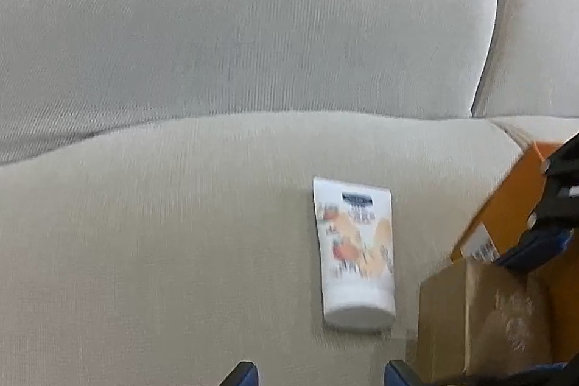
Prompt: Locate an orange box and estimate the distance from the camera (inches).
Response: (510, 210), 9 inches

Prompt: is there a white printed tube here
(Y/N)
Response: Y.

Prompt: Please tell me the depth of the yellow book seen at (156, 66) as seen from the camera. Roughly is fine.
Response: I can't spot any yellow book.

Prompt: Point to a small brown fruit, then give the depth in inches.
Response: I'd need a view that shows the small brown fruit, and this one doesn't.

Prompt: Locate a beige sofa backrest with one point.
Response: (198, 9)

